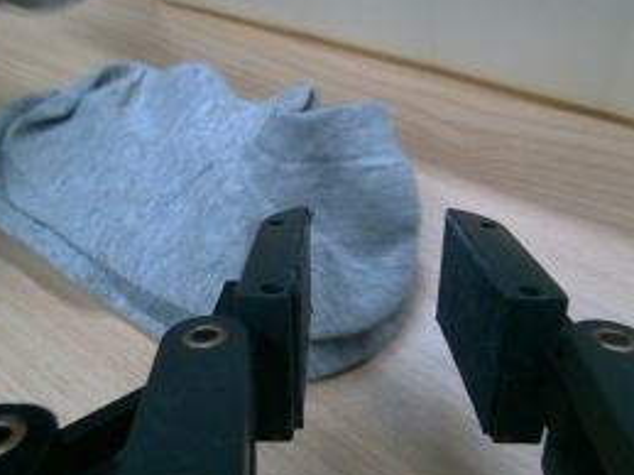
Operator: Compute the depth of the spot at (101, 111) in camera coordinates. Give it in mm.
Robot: 196
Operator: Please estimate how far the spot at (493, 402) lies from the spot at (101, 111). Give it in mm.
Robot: 174
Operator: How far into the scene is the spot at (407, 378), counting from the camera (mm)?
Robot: 128
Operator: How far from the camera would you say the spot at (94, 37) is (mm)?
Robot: 253
